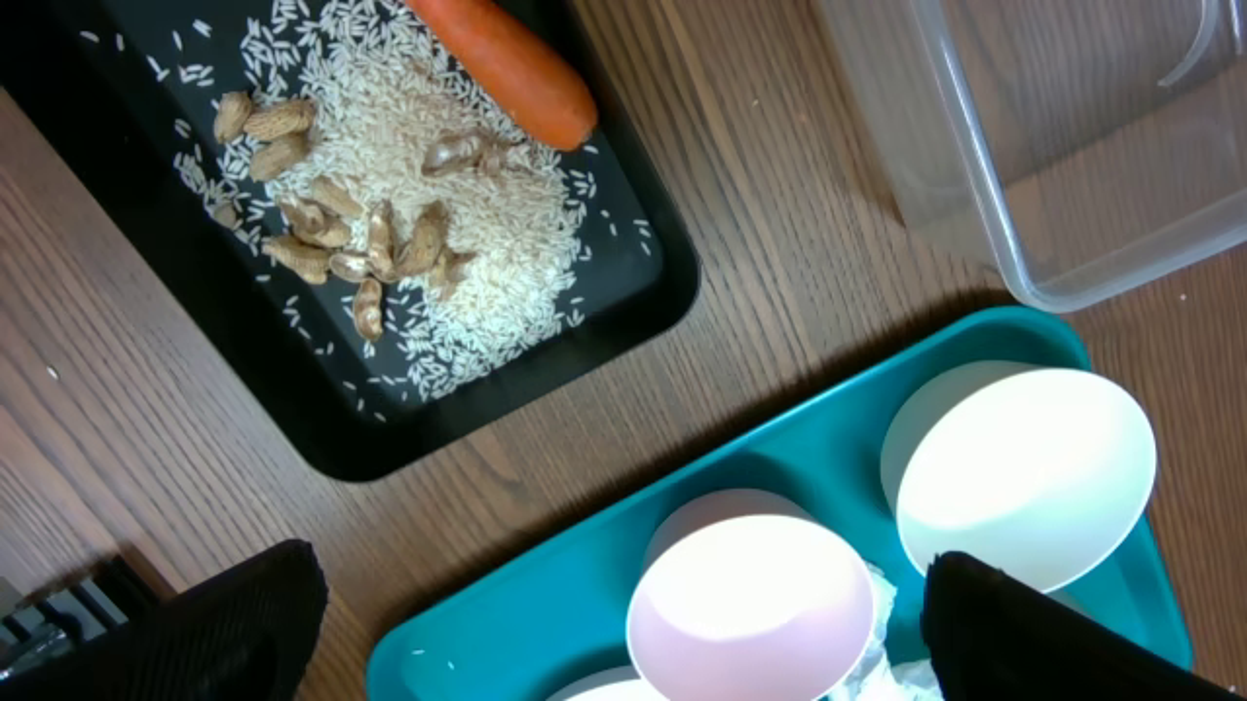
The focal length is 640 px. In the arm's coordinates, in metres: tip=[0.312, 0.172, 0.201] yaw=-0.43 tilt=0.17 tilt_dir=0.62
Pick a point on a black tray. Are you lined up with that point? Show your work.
Black tray: at (92, 98)
Going straight down, the gripper lands at: (586, 287)
Error right in the picture: about -0.194 m
Error up in the picture: about 0.079 m
Picture right, in the arm's axes = (cos(yaw), sin(yaw)) = (cos(-0.43), sin(-0.43)) = (0.909, -0.417)
Picture up, in the arm's axes = (-sin(yaw), cos(yaw)) = (0.417, 0.909)
Move = error right * picture right + error up * picture up = -0.194 * (0.909, -0.417) + 0.079 * (0.417, 0.909) = (-0.143, 0.153) m
New position = tip + move = (0.312, 0.172) + (-0.143, 0.153) = (0.169, 0.325) m
Distance to move = sqrt((-0.143)^2 + 0.153^2) = 0.209 m
Lined up (within 0.02 m)? 0.209 >= 0.02, so no
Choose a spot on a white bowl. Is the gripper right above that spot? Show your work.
White bowl: at (1020, 444)
Going straight down, the gripper lands at: (586, 287)
Error right in the picture: about 0.218 m
Error up in the picture: about -0.080 m
Picture right, in the arm's axes = (cos(yaw), sin(yaw)) = (cos(-0.43), sin(-0.43)) = (0.909, -0.417)
Picture up, in the arm's axes = (-sin(yaw), cos(yaw)) = (0.417, 0.909)
Move = error right * picture right + error up * picture up = 0.218 * (0.909, -0.417) + (-0.080) * (0.417, 0.909) = (0.165, -0.164) m
New position = tip + move = (0.312, 0.172) + (0.165, -0.164) = (0.477, 0.008) m
Distance to move = sqrt(0.165^2 + (-0.164)^2) = 0.233 m
Lined up (within 0.02 m)? 0.233 >= 0.02, so no
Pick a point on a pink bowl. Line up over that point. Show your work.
Pink bowl: at (751, 612)
Going straight down, the gripper lands at: (586, 287)
Error right in the picture: about 0.088 m
Error up in the picture: about -0.182 m
Picture right, in the arm's axes = (cos(yaw), sin(yaw)) = (cos(-0.43), sin(-0.43)) = (0.909, -0.417)
Picture up, in the arm's axes = (-sin(yaw), cos(yaw)) = (0.417, 0.909)
Move = error right * picture right + error up * picture up = 0.088 * (0.909, -0.417) + (-0.182) * (0.417, 0.909) = (0.004, -0.202) m
New position = tip + move = (0.312, 0.172) + (0.004, -0.202) = (0.316, -0.030) m
Distance to move = sqrt(0.004^2 + (-0.202)^2) = 0.202 m
Lined up to begin with (within 0.02 m)? 0.202 >= 0.02, so no
